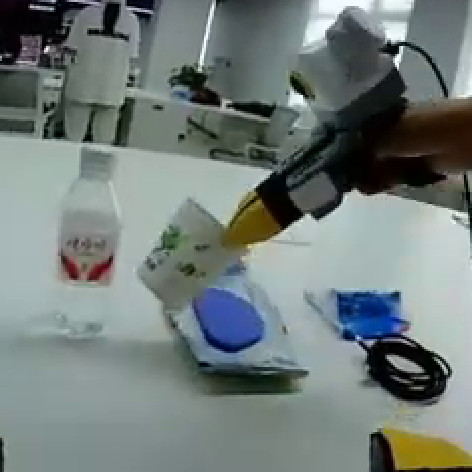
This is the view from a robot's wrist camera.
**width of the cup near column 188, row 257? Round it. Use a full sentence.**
From the image, the width of the cup near column 188, row 257 is estimated at 0.06 m.

